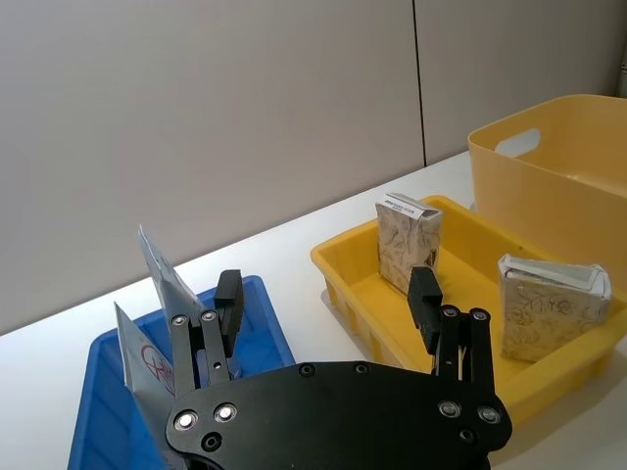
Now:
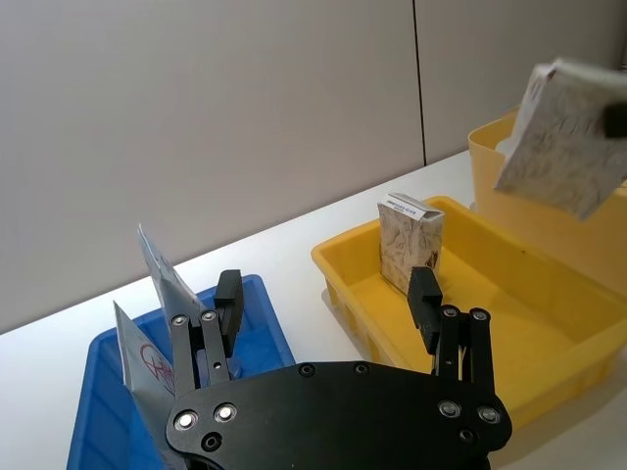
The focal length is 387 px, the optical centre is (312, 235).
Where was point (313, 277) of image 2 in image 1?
[313, 277]
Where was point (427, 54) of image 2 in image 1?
[426, 54]
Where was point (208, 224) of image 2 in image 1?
[208, 225]
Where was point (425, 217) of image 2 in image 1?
[424, 216]
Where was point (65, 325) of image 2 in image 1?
[65, 326]
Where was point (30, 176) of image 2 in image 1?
[31, 178]
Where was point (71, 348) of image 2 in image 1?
[71, 348]
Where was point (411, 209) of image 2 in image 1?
[410, 208]
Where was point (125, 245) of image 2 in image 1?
[126, 246]
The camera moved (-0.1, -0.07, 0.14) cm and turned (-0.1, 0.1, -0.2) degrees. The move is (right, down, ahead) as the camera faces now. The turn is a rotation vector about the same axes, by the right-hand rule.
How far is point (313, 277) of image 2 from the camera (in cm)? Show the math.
In image 1: (313, 277)
Lens distortion: small
Without the rotation = (313, 277) rotated by (0.1, -0.1, 0.2) degrees = (312, 276)
Disparity in x = 312 - 313 = -1 px, too small to triangulate
Estimated depth ≈ 51.1 cm
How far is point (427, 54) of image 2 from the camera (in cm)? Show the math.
In image 1: (426, 54)
Lens distortion: small
Without the rotation = (426, 54) rotated by (0.1, -0.1, 0.2) degrees = (426, 54)
Disparity in x = 426 - 427 = -1 px, too small to triangulate
Estimated depth ≈ 61.1 cm
